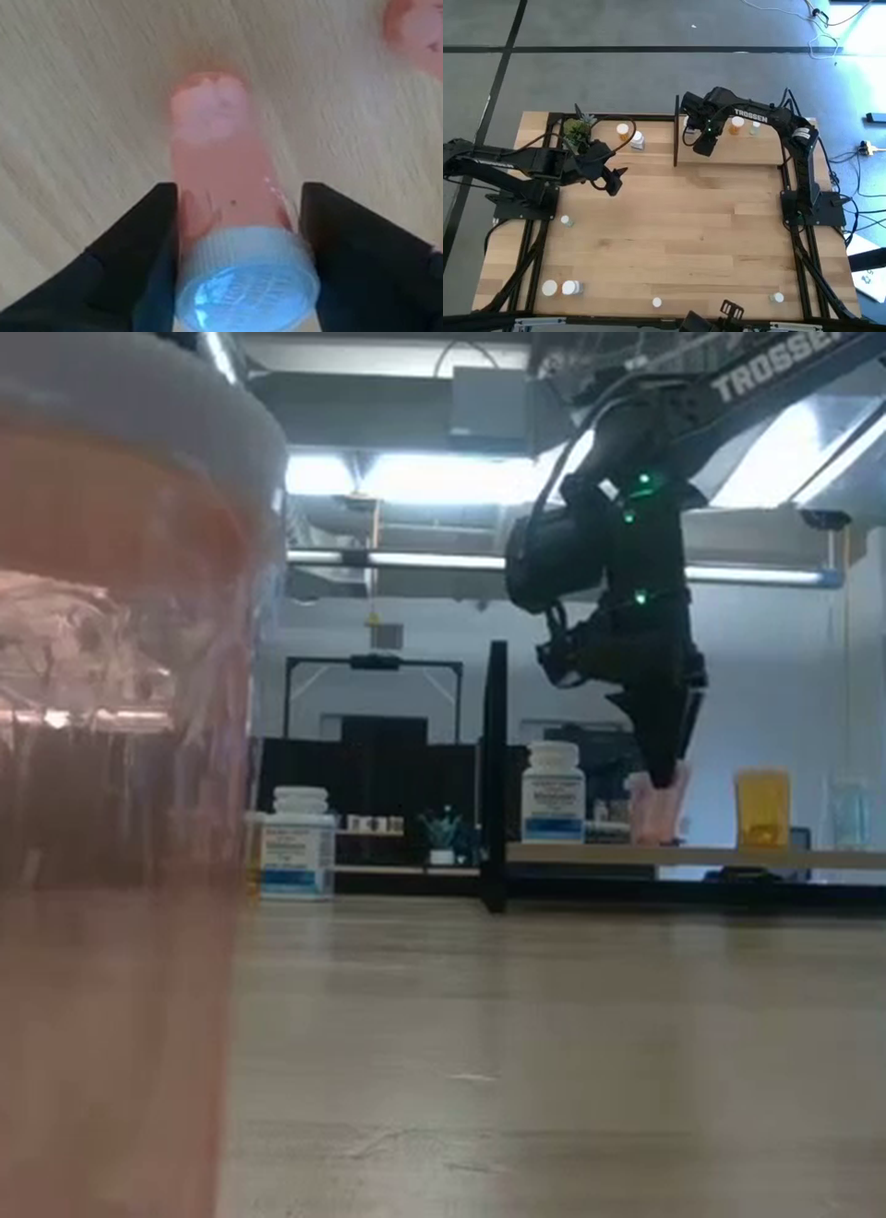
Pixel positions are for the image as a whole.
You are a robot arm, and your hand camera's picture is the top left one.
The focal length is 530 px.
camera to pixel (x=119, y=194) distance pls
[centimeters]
15.3 centimeters.
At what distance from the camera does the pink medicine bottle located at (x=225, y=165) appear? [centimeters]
10.9 centimeters.
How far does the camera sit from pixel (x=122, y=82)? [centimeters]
13.8 centimeters.
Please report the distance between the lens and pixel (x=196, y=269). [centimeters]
8.8 centimeters.
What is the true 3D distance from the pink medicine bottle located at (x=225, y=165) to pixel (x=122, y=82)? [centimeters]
4.5 centimeters.
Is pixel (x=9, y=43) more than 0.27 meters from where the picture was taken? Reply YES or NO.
NO.
